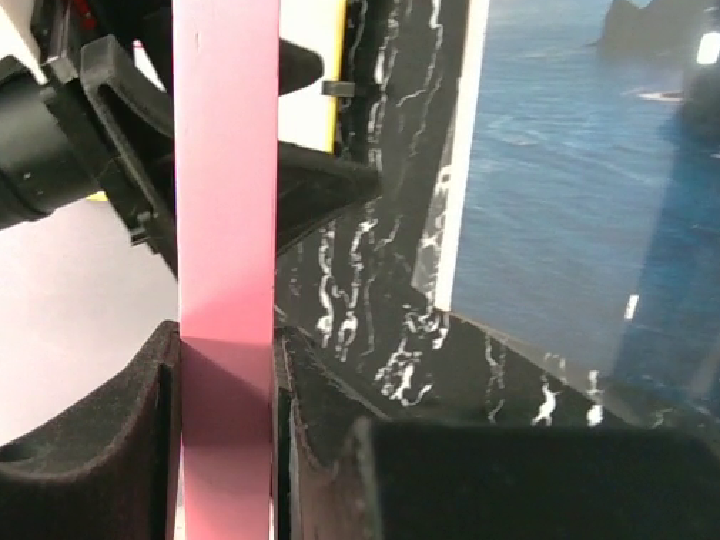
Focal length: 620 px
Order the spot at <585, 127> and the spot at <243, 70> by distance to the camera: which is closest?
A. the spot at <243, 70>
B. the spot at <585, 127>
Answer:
A.
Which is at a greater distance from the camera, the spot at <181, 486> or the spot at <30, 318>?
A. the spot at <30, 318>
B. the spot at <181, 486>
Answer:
A.
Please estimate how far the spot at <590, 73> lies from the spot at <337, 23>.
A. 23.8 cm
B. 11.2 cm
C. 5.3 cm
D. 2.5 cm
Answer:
A.
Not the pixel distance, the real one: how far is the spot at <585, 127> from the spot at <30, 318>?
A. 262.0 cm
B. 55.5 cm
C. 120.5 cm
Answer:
B.
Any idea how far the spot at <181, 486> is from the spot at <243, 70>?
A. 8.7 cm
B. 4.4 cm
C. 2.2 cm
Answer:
A.
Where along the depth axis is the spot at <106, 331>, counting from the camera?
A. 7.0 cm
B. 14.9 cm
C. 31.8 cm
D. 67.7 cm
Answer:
D.
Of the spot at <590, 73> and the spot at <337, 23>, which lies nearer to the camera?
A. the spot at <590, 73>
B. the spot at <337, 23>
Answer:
A.
